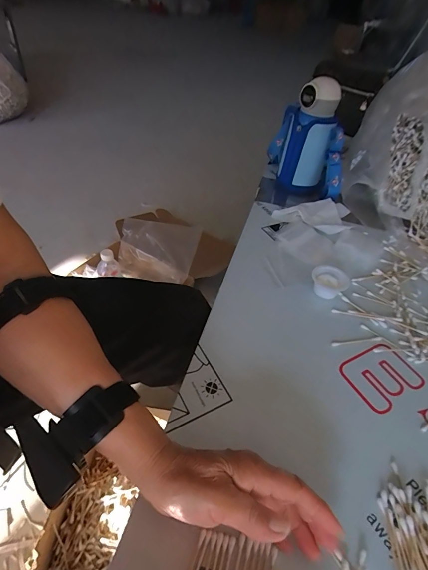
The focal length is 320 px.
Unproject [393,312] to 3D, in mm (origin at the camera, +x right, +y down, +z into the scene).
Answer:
(260, 40, 465)

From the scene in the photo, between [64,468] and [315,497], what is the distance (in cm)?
19.3

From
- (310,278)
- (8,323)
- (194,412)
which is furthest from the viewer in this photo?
(310,278)

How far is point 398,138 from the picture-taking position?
2.001 ft

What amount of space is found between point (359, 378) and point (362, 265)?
0.690ft

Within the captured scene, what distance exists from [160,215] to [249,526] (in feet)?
3.93

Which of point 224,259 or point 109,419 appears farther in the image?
point 224,259

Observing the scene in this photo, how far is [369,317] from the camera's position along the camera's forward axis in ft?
1.49

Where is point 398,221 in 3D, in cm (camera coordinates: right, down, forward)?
(34.8, -11.9, 60.7)

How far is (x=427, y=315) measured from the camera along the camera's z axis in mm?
469

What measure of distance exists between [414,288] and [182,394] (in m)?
0.40

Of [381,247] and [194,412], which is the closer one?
[194,412]

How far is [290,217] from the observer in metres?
0.61

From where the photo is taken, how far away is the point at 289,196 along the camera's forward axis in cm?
70.5

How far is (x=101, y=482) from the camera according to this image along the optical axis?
2.037ft

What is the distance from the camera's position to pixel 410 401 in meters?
0.37

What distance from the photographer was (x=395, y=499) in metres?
0.29

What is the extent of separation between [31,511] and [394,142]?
3.305 ft

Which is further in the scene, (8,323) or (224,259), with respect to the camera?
(224,259)

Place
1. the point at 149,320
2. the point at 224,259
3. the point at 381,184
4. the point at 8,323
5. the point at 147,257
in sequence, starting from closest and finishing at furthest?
the point at 8,323
the point at 149,320
the point at 381,184
the point at 147,257
the point at 224,259

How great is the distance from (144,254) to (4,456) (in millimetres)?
801

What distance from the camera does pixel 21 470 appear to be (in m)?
0.67

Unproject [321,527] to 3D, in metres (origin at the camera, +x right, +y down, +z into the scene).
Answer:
(0.082, 0.185, 0.245)
